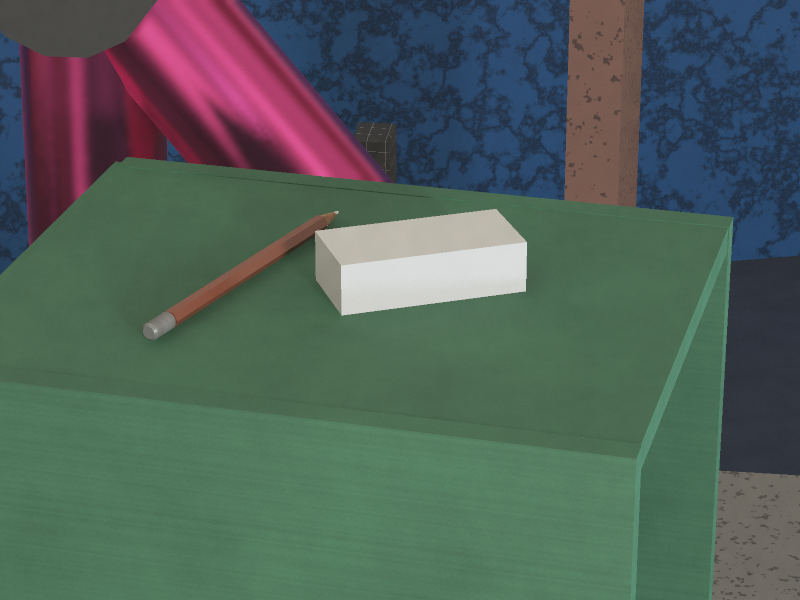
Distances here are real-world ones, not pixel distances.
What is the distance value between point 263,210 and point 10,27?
0.215 m

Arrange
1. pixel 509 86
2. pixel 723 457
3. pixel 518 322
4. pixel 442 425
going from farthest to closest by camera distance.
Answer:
1. pixel 509 86
2. pixel 723 457
3. pixel 518 322
4. pixel 442 425

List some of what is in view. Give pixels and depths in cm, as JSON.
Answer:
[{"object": "block", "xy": [420, 261], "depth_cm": 104.8}]

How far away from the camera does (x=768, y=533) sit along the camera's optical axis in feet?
6.619

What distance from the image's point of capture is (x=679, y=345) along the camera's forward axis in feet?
3.351

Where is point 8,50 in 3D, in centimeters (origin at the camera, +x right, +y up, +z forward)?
(-65.5, 41.7, 438.5)

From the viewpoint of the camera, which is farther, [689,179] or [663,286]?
[689,179]

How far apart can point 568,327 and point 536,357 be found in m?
0.031

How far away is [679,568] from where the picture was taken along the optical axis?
1203 millimetres

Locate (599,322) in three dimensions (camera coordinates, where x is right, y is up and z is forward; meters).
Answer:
(0.079, -0.009, 1.041)

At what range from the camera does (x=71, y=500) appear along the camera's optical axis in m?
1.005

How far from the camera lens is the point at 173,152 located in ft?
14.820

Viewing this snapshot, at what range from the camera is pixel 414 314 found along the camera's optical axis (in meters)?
1.048

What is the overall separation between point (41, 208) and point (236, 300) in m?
0.319

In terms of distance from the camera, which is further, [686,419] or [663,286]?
[686,419]

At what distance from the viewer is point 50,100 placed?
132.2 centimetres

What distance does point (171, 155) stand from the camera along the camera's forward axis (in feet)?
14.824

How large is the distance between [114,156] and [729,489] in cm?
88.3
